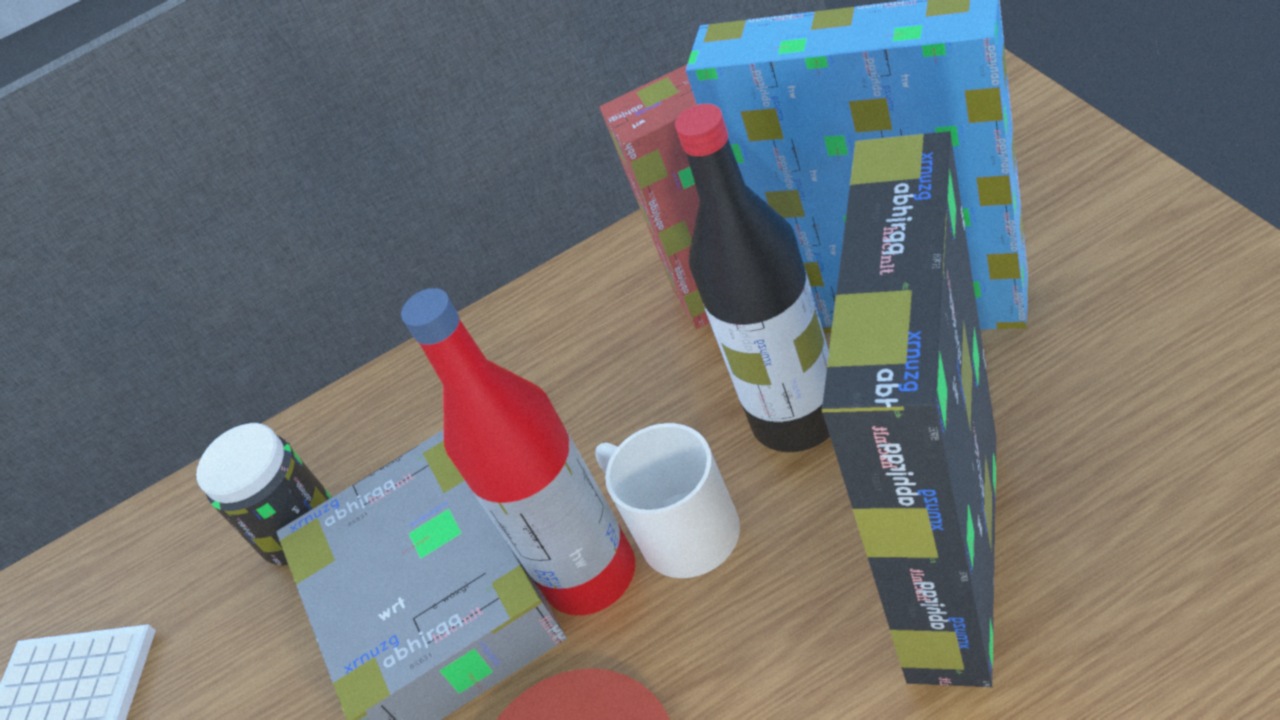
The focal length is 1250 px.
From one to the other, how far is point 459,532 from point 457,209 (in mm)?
685

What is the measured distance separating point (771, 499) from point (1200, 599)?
0.302 m

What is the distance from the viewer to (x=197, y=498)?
3.722 feet

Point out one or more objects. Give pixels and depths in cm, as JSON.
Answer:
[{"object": "box", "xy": [867, 91], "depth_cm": 83.7}, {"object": "jar", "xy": [258, 486], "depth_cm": 97.7}]

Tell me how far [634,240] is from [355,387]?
296 millimetres

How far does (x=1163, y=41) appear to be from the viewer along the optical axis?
218.5 centimetres

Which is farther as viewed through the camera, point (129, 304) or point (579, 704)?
point (129, 304)

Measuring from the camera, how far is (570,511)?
84.9 cm

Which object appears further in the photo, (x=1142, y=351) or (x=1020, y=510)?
(x=1142, y=351)

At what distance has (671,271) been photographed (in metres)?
1.049

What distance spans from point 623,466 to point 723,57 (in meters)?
0.300

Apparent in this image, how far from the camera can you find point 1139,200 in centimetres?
103.2

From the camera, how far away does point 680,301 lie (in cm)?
110.7

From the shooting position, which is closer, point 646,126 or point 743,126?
point 743,126

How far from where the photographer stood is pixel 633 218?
47.58 inches

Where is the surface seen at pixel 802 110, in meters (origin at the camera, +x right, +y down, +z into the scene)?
(0.112, -0.172, 0.862)

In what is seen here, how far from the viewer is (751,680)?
0.854 meters

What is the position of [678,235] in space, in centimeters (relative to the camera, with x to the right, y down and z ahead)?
(3.1, -10.1, 101.0)
